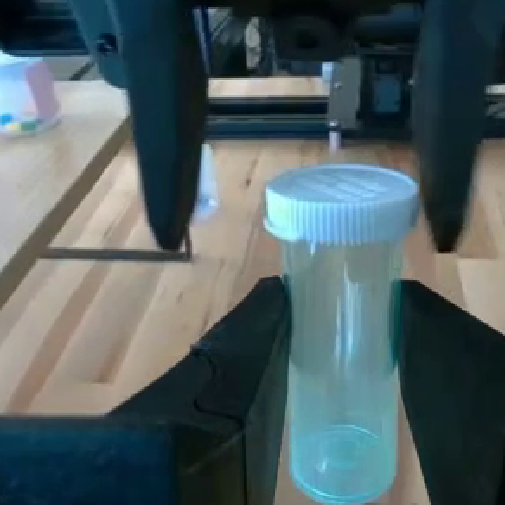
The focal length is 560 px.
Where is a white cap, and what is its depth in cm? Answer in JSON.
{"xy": [336, 204], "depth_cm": 9.3}
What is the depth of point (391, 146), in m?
0.571
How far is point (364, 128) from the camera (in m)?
0.572
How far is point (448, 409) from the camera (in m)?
0.078
